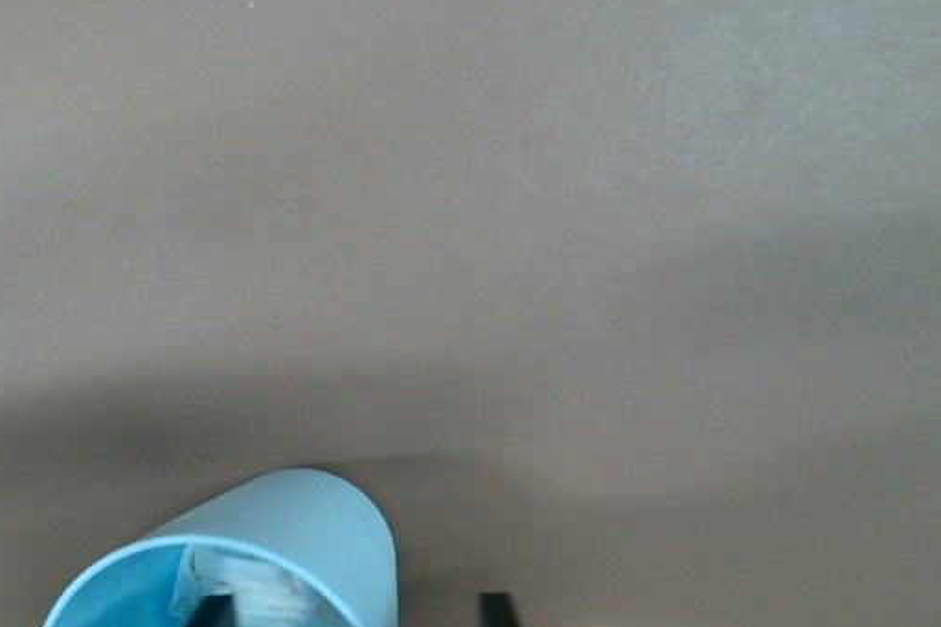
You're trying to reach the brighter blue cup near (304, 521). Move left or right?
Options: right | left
left
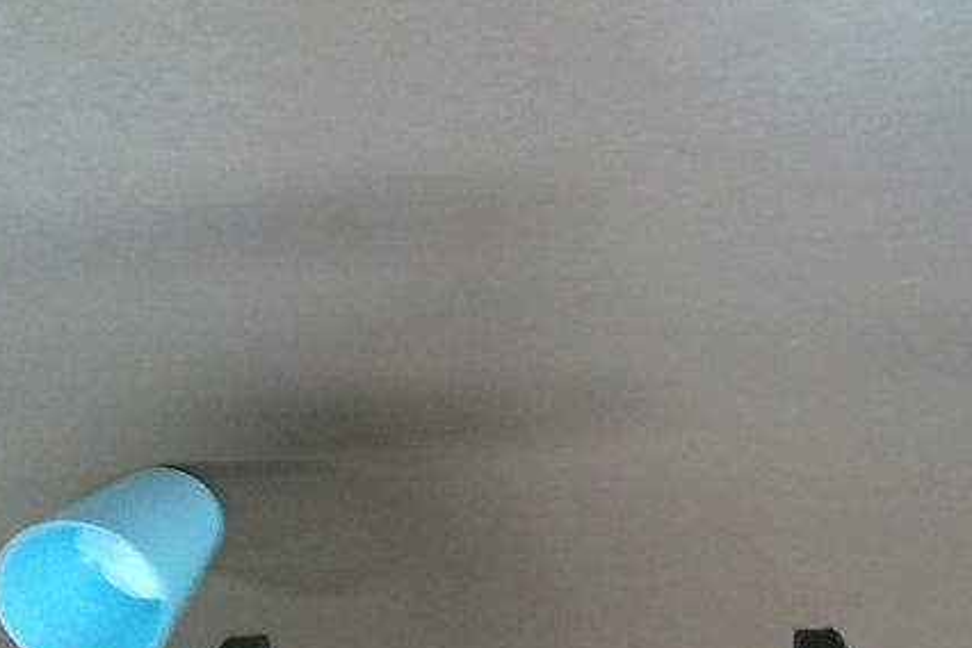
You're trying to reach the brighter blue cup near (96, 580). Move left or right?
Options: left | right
left
